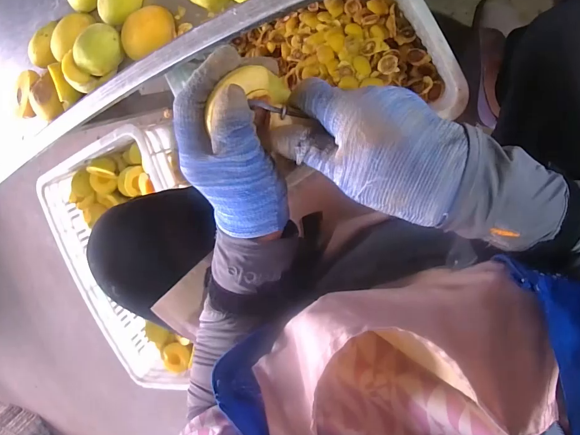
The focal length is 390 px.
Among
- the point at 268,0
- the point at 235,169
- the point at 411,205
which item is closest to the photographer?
the point at 411,205

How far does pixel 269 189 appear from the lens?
261 millimetres

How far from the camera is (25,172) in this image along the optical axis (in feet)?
3.704

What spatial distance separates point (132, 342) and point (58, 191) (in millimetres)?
390

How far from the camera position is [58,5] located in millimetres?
395

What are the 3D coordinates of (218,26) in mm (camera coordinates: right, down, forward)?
(-63, -161, 293)

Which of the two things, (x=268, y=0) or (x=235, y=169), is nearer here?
(x=235, y=169)

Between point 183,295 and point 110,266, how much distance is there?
90mm

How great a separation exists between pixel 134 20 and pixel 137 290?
28.6 centimetres

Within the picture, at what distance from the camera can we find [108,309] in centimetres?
79.0

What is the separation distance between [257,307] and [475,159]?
0.697 ft

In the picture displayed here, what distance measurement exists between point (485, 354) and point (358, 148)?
136 mm

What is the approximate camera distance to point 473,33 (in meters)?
0.582

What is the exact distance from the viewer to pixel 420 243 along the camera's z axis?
346 millimetres

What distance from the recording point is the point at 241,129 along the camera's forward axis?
22.9 centimetres

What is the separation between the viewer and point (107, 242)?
402 mm

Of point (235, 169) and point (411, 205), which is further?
point (235, 169)

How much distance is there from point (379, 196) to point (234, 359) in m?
0.166

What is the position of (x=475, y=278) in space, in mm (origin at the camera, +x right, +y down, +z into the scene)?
(118, 40, 224)

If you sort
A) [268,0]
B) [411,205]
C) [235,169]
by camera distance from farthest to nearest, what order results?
[268,0]
[235,169]
[411,205]

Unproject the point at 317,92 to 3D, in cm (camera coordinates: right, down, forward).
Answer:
(1.7, -7.7, 22.8)

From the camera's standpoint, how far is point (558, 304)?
0.555 feet
